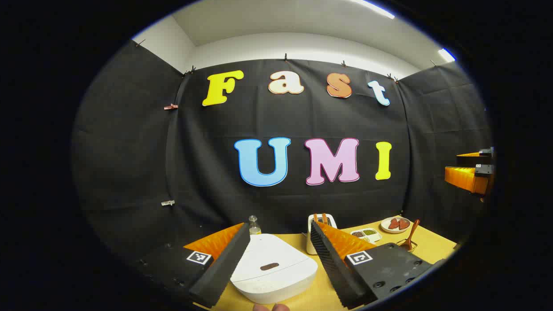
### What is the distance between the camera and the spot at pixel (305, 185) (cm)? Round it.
about 80 cm

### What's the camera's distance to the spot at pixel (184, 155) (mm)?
about 803 mm

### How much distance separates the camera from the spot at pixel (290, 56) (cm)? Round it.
about 89 cm

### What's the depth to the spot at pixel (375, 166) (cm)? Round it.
about 77 cm

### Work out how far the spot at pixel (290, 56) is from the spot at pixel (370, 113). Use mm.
about 797 mm

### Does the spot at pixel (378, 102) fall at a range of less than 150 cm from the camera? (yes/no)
yes

